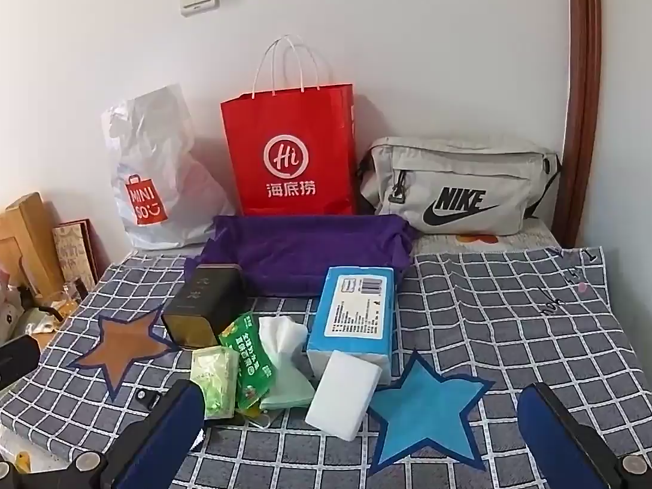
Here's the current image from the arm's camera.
**Question:** Cropping away the half of the image without the part of the grey waist bag at (462, 188), which half would be kept, right or left?
**Answer:** right

**Question:** Which thirds line could the grey waist bag at (462, 188) reach without crossing the centre of the frame: right or left?
**Answer:** right

